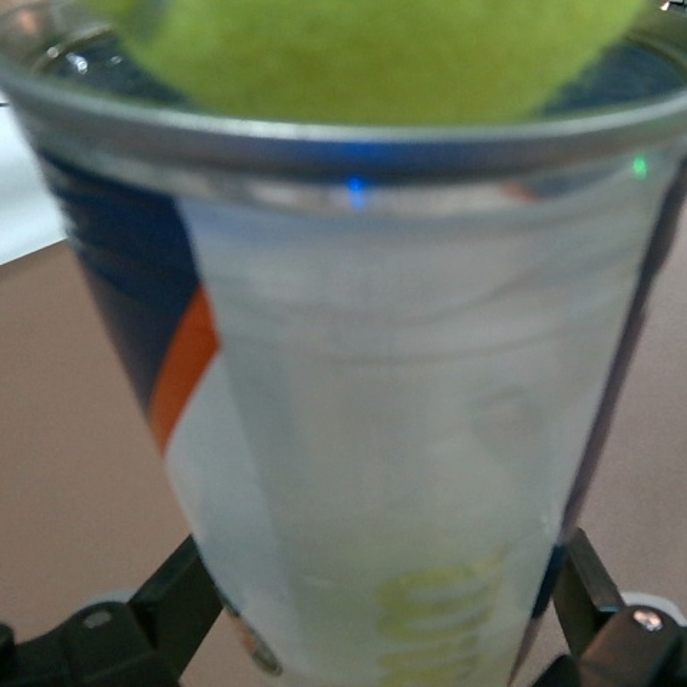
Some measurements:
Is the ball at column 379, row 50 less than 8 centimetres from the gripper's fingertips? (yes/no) no
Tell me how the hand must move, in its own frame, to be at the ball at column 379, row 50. left 0.6 centimetres, up 16.5 centimetres, forward 4.6 centimetres
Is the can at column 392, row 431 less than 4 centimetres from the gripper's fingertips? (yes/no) no
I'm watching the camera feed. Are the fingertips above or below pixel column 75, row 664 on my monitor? above
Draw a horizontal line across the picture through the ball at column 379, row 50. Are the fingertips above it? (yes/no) no
